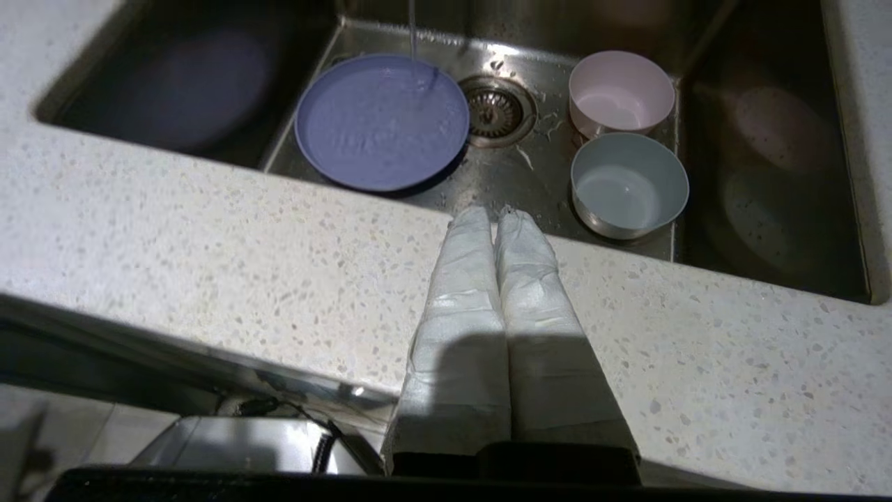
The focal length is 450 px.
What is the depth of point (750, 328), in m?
0.22
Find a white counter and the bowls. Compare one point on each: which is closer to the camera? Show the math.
White counter: pixel (210, 252), depth ≈ 24.1 cm
Bowls: pixel (629, 184), depth ≈ 51.6 cm
Depths: 24.1 < 51.6
Answer: white counter
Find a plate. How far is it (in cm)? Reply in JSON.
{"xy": [382, 120], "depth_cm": 54.4}
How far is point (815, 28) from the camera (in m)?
0.35
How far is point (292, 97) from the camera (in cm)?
57.8
